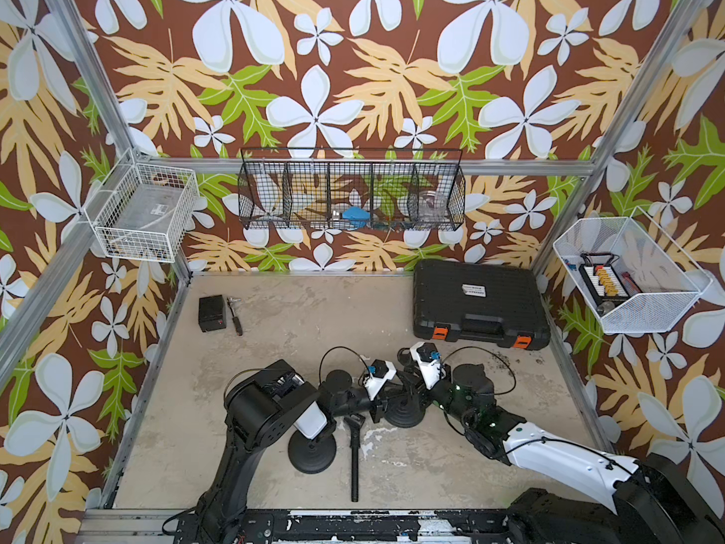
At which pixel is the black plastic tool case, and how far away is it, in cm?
(474, 299), 107.4 cm
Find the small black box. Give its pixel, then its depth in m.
(211, 314), 1.077 m
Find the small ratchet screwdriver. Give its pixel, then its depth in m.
(231, 301), 1.134 m
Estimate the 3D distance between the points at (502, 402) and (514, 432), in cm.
36.4
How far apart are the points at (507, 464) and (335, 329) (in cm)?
59.4
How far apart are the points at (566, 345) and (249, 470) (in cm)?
98.5
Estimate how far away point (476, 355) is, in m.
1.03
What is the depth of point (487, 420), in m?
0.68
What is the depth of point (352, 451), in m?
0.85
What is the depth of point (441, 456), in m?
0.86
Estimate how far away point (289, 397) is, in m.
0.57
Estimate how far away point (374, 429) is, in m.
0.90
